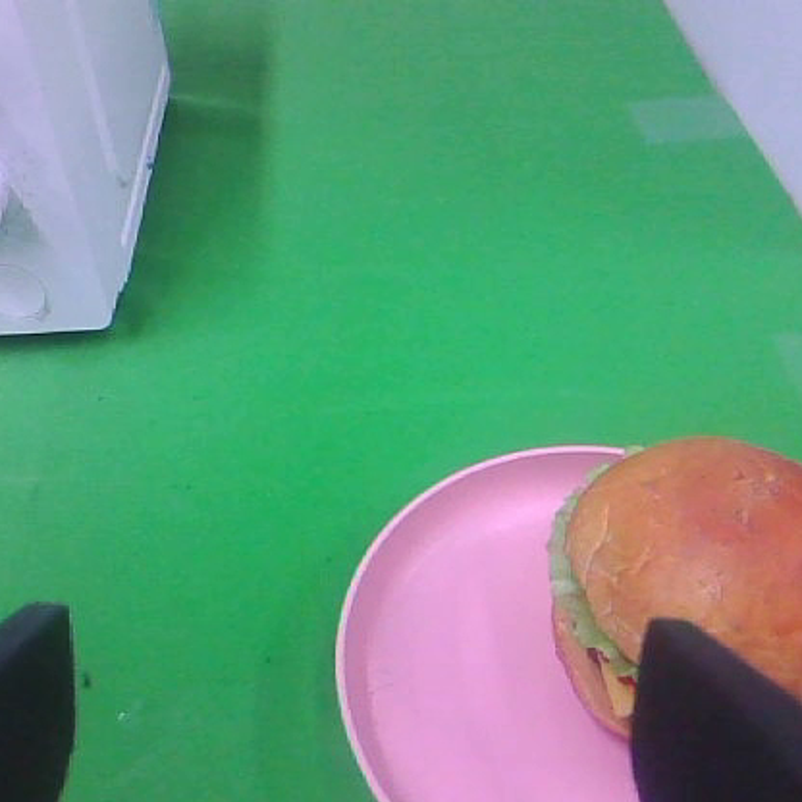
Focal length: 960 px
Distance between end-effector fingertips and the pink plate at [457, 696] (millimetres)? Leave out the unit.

279

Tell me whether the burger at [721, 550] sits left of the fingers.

No

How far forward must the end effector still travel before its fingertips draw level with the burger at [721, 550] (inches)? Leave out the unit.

6.9

